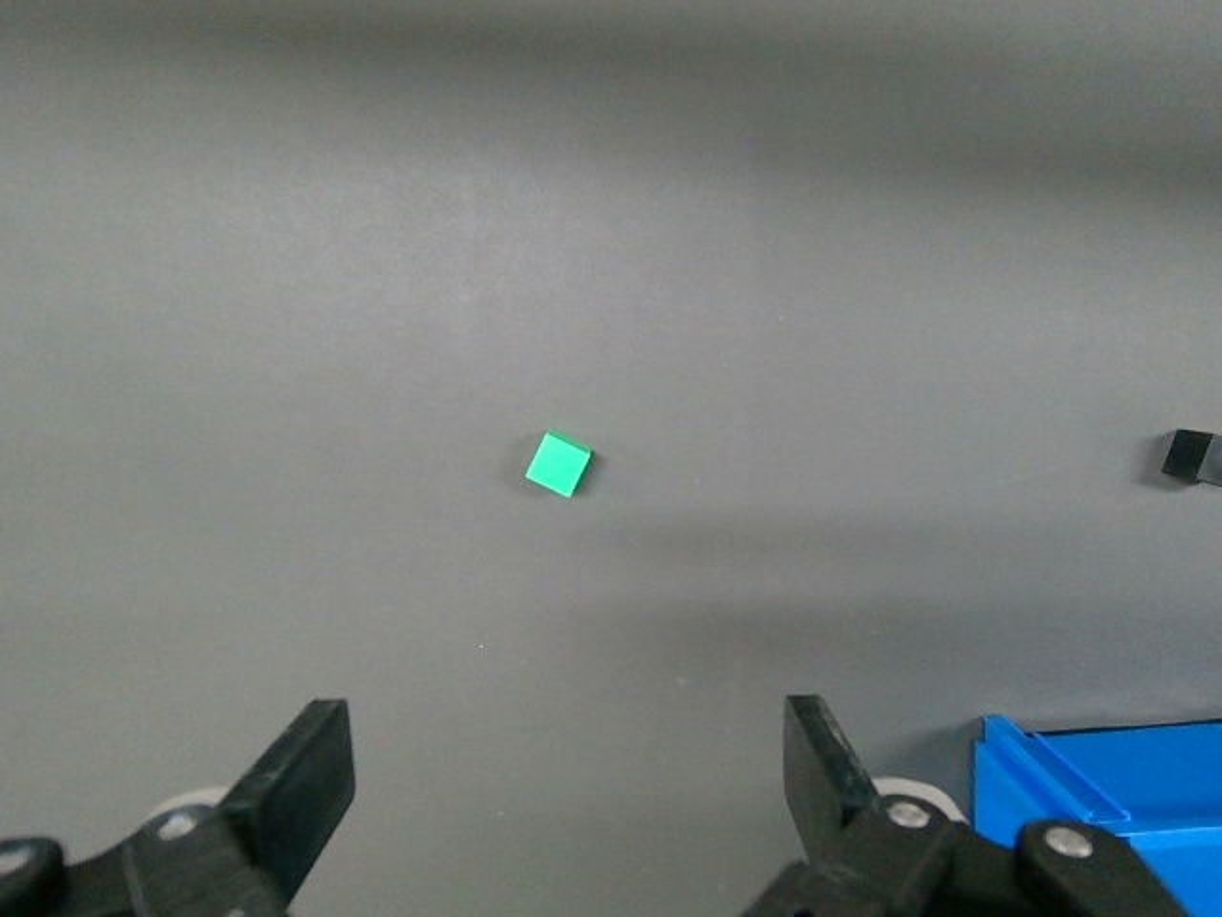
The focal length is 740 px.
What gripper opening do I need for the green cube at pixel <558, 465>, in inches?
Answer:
It's about 1.7 inches across.
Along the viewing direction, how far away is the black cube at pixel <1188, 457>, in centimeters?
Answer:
Close to 55.8 centimeters.
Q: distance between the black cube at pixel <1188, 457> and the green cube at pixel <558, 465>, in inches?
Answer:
roughly 18.8 inches
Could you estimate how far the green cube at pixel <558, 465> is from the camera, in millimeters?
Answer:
Approximately 551 millimeters.
